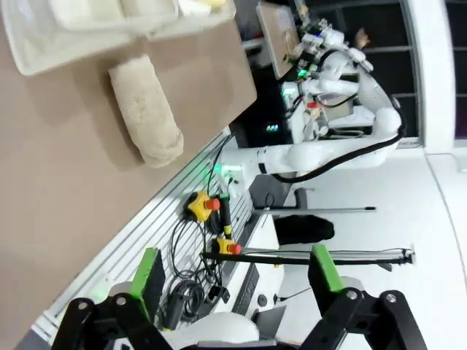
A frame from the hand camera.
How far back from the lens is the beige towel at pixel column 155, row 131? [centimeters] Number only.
45.7
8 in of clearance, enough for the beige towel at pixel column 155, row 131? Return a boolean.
True
